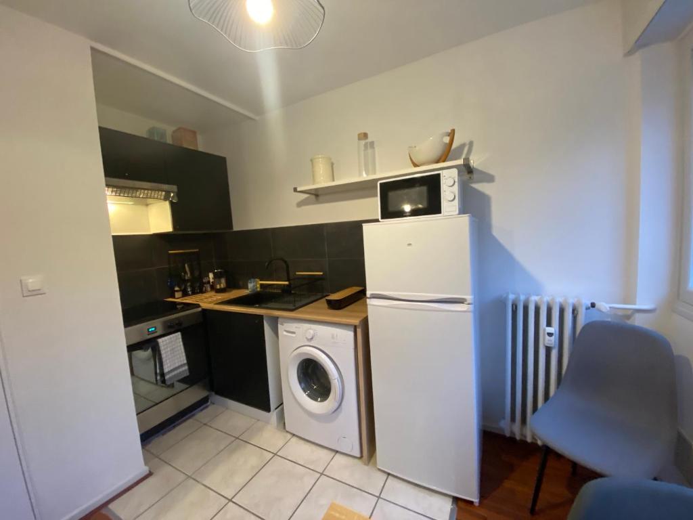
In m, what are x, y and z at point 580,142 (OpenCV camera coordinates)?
(1.30, -0.65, 1.50)

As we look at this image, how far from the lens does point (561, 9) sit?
146 cm

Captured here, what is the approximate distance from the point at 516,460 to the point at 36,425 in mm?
2504

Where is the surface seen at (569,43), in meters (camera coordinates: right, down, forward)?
(1.23, -1.19, 1.48)

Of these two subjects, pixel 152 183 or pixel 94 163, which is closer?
pixel 94 163

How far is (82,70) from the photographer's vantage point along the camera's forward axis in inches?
56.3

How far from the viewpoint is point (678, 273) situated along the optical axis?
1.32 metres

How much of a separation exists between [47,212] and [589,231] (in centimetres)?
283

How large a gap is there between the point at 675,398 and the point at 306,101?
279 cm

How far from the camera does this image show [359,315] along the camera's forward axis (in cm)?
158

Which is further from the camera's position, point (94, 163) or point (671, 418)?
point (94, 163)

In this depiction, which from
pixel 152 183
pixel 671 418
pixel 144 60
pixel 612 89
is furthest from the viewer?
pixel 152 183

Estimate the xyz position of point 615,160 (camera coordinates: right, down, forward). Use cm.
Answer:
(145, -53, 144)

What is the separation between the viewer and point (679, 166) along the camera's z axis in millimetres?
1279

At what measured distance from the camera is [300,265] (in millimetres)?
2422

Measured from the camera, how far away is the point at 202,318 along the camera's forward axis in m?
2.15

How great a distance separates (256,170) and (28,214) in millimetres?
1608

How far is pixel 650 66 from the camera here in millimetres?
1295

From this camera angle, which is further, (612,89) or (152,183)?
(152,183)

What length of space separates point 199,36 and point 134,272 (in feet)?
5.93

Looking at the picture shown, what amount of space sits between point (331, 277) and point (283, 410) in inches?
42.7

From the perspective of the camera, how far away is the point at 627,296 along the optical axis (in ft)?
4.78

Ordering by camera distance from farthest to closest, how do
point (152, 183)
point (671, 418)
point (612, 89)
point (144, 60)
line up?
point (152, 183)
point (144, 60)
point (612, 89)
point (671, 418)
